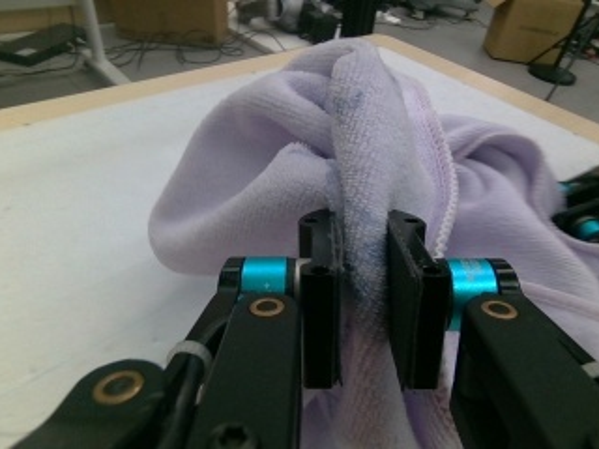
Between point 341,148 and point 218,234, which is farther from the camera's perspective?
point 218,234

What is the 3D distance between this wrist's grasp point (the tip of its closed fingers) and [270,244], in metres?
0.029

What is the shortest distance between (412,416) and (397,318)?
0.085 ft

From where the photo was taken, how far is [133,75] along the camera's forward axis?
1.815 meters

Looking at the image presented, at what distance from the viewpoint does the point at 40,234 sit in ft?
0.739

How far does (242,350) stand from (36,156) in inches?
11.04

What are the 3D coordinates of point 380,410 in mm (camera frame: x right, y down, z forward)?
(18, 42, 91)

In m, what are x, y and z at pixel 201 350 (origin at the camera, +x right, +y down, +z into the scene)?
(-0.016, 0.021, 0.068)

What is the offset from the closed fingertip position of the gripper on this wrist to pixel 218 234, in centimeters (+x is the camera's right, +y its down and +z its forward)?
(-4.3, -0.4, 2.8)

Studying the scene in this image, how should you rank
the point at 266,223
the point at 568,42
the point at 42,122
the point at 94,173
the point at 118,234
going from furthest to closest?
the point at 568,42 → the point at 42,122 → the point at 94,173 → the point at 118,234 → the point at 266,223

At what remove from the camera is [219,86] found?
1.242ft

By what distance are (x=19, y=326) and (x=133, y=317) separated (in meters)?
0.047

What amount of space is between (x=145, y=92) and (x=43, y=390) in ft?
0.883

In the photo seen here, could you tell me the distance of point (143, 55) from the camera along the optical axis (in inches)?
78.14

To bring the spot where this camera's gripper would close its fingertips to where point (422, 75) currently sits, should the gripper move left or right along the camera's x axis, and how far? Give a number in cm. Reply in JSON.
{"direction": "right", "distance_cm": 12.3}

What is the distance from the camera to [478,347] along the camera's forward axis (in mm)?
65

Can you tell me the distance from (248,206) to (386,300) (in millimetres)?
54

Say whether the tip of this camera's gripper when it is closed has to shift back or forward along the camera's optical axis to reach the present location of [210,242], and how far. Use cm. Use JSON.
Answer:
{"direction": "forward", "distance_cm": 3.3}

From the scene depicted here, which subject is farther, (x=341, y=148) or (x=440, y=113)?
(x=440, y=113)

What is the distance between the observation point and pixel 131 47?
2039 millimetres

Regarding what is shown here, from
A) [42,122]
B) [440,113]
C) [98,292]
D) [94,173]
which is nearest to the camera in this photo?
[98,292]

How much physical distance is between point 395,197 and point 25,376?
0.164 m

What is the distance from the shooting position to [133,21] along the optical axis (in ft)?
6.817

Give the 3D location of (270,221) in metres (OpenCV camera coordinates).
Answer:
(-0.008, -0.001, 0.122)

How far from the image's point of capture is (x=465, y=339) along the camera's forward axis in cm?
7.0

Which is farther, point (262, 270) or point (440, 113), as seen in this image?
point (440, 113)

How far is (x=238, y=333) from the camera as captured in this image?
0.065 metres
